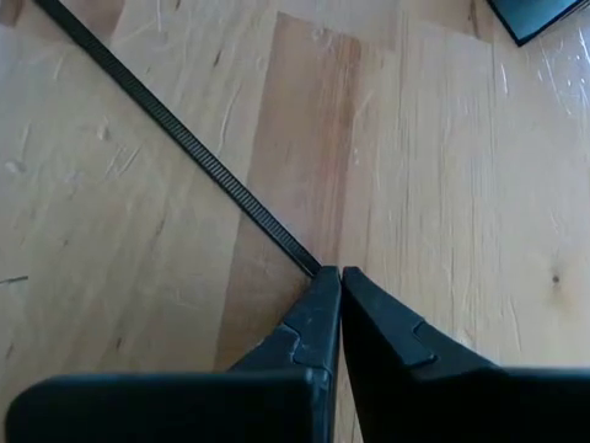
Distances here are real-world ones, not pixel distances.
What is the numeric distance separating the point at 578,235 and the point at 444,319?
63 mm

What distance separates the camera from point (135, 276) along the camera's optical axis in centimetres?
8.8

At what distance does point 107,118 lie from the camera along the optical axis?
0.311 ft

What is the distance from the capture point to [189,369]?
0.286 feet

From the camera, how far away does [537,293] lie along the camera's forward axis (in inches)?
4.77

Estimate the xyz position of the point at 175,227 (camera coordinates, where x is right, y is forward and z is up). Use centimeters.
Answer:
(-2.8, 9.3, -0.1)

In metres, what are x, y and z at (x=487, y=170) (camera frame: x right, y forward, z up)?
(0.062, 0.127, 0.017)

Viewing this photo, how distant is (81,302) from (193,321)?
0.077ft

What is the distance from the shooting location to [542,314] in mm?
120

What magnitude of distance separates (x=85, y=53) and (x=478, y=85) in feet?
0.395

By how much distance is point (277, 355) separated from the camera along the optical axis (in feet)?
0.201

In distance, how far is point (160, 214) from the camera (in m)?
0.093

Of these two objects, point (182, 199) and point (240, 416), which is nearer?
point (240, 416)

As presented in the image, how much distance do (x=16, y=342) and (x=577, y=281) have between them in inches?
6.08

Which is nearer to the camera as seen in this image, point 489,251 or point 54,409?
point 54,409

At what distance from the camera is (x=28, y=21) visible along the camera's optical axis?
0.096 m

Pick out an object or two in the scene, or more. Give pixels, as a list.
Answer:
- zip tie (175, 128)

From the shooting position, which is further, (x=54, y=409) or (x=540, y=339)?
(x=540, y=339)
